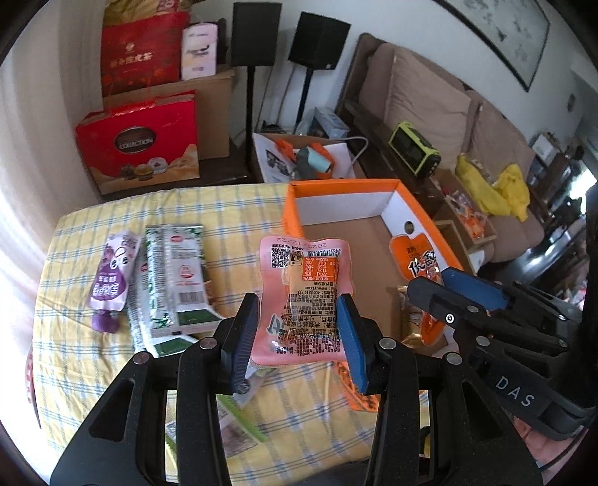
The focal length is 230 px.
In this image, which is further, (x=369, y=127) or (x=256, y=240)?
(x=369, y=127)

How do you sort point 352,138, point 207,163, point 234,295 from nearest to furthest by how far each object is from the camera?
point 234,295, point 207,163, point 352,138

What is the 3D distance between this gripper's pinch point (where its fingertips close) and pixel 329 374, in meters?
0.131

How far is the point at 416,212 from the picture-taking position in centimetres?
28.8

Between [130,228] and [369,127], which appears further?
[369,127]

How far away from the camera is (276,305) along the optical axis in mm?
125

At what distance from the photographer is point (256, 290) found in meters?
0.250

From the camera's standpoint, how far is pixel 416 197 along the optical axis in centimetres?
51.0

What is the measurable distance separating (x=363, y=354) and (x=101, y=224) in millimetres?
368

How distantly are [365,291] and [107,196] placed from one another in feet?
2.299

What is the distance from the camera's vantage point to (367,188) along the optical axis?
0.298 m

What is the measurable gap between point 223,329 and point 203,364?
23 mm

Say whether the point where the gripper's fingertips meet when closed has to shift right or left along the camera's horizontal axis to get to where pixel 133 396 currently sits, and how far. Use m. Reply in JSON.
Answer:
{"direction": "left", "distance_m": 0.049}

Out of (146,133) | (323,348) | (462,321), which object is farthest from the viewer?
(146,133)

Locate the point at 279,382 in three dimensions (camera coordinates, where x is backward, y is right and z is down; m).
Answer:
(-0.194, -0.017, 0.137)

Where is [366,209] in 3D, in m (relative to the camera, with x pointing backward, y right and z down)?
(-0.332, 0.103, -0.048)

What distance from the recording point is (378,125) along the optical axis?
718mm

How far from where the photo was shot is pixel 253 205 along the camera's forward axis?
325 millimetres

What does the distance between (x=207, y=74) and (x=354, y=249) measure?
1.921ft

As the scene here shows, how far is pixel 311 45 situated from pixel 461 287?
84.5 cm

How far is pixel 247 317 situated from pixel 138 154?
58.3 cm

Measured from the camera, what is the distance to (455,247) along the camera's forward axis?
493 mm

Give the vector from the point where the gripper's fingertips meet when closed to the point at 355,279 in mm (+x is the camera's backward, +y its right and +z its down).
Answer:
(-152, 75, 13)

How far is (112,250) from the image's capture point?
204 mm

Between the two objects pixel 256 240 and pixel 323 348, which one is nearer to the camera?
pixel 323 348

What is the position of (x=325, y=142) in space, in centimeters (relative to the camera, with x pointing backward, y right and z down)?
(-76.7, 10.2, -34.9)

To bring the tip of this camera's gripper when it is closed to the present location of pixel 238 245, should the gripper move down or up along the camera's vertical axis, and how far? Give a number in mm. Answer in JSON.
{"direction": "up", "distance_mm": 30}
